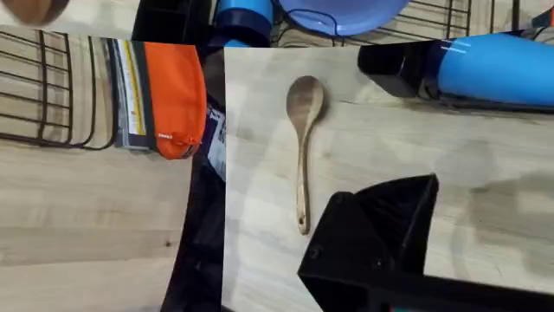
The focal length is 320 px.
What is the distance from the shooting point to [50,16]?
44.4 cm

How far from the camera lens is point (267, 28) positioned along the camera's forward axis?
1.296 feet

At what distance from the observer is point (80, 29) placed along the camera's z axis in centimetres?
45.7

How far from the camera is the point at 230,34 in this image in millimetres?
385

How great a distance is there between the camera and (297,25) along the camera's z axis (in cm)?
47.8

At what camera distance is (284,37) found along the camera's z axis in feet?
1.560

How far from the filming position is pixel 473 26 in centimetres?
50.0

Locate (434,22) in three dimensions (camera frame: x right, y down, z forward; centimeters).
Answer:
(24.2, -20.2, 49.7)

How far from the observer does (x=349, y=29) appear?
0.449 meters

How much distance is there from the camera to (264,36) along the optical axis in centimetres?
39.3
